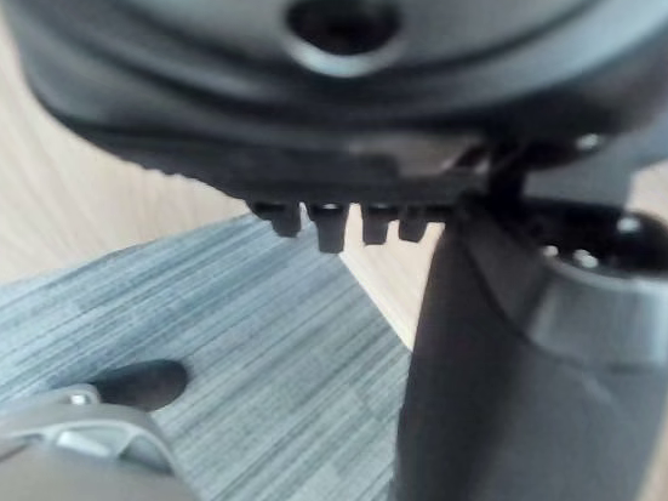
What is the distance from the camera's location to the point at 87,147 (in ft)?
1.09

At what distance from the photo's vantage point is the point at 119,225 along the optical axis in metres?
0.47

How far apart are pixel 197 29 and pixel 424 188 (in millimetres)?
39

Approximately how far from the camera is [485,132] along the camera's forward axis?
51mm

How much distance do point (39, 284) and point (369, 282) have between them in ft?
1.52

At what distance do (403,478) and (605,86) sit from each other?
0.07 metres

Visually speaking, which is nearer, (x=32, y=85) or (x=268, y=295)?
(x=32, y=85)

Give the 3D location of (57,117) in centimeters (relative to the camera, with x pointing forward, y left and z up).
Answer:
(6.1, 4.3, 2.1)

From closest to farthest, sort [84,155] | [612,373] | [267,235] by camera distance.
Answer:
[612,373] < [84,155] < [267,235]

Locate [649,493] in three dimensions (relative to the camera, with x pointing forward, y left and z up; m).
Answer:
(0.530, -0.519, -0.400)

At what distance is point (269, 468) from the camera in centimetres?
50.2

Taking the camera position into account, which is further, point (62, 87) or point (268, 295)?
point (268, 295)

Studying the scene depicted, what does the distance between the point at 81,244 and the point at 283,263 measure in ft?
0.85

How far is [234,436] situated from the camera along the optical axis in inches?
19.92

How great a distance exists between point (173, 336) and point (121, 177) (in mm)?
244

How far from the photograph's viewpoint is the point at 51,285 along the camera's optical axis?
0.52 meters

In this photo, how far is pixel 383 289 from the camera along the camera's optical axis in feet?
1.97

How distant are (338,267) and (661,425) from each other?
22.79 inches

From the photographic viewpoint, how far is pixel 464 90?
0.157 ft

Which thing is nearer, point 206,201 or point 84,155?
point 84,155

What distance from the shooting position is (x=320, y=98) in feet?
0.17

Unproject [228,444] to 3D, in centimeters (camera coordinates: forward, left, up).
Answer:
(50.2, 14.5, -26.9)

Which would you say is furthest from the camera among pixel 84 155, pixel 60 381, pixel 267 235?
pixel 267 235
